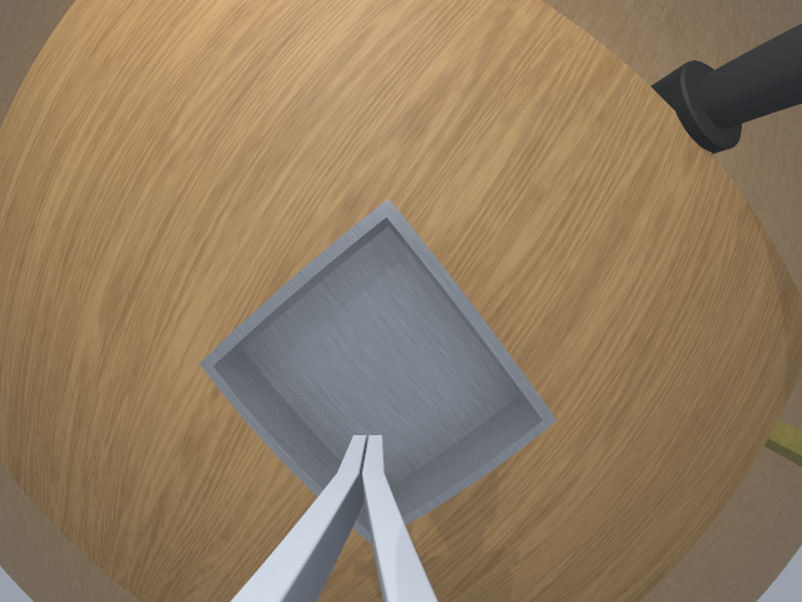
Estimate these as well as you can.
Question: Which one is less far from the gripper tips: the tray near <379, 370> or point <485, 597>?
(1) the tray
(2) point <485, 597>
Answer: 1

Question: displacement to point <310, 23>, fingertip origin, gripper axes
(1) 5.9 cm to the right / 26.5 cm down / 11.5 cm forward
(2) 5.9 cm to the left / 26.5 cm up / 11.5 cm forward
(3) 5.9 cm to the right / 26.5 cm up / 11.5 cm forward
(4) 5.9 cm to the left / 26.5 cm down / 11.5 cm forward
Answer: 2

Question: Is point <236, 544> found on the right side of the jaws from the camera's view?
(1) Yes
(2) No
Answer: 2

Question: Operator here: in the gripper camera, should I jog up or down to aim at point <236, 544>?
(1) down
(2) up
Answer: 1

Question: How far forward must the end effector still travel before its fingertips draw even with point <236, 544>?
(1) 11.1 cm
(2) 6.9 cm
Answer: 1

